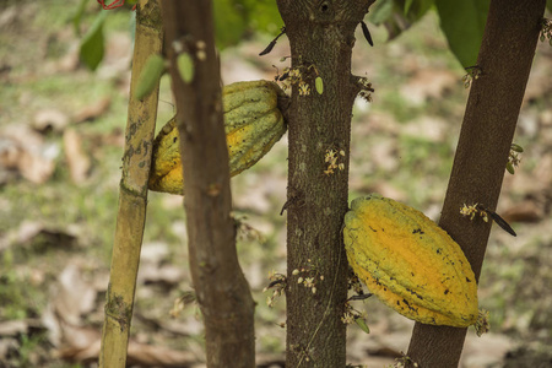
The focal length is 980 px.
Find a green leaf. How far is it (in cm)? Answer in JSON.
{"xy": [93, 43], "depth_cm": 135.8}
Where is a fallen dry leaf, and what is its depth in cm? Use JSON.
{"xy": [92, 111], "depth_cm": 239.8}
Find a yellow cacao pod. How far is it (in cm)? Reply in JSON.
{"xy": [239, 129], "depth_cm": 109.3}
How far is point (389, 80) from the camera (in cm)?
259.5
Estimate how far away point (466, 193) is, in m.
1.115
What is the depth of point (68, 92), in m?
2.508
